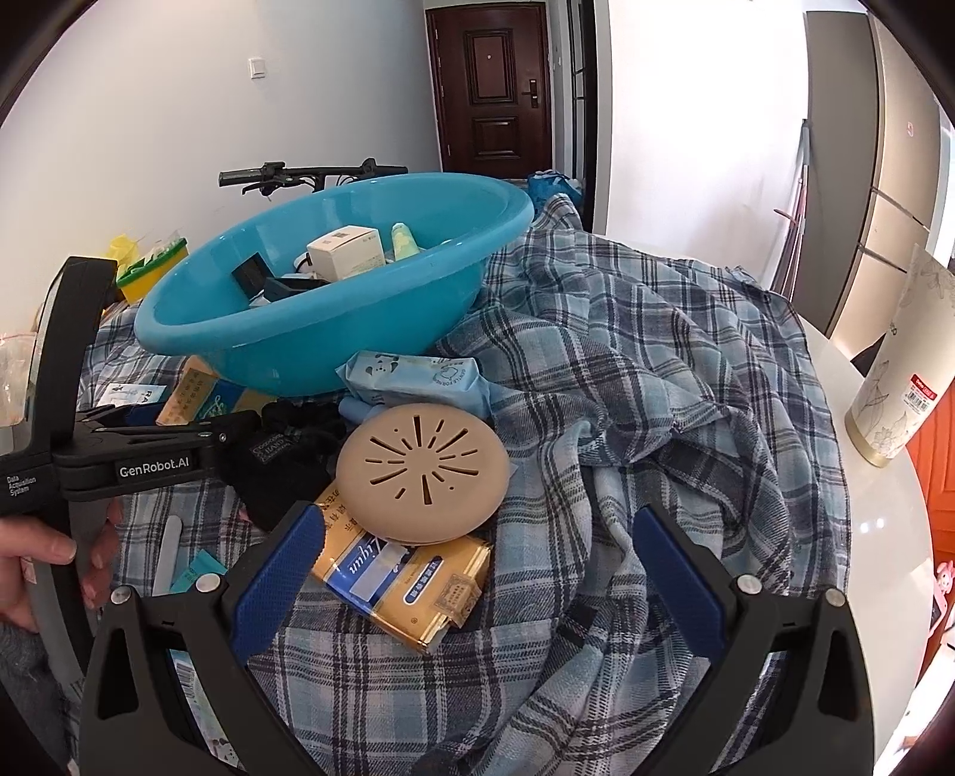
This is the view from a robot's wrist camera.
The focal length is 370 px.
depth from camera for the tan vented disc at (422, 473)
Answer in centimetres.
16 cm

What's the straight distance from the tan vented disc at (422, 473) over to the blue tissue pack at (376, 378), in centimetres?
6 cm

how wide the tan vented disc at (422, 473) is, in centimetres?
8 cm

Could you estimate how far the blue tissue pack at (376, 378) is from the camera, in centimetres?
19 cm

